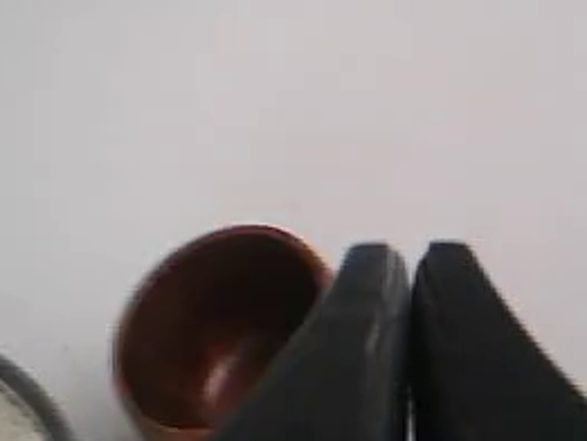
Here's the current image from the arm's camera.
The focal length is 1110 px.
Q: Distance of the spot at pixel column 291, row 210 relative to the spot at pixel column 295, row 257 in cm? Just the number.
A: 10.5
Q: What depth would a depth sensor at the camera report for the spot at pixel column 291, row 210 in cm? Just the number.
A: 44.7
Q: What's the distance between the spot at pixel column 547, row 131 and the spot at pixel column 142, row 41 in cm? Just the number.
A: 20.3
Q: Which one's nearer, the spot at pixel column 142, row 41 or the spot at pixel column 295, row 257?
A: spot at pixel column 295, row 257
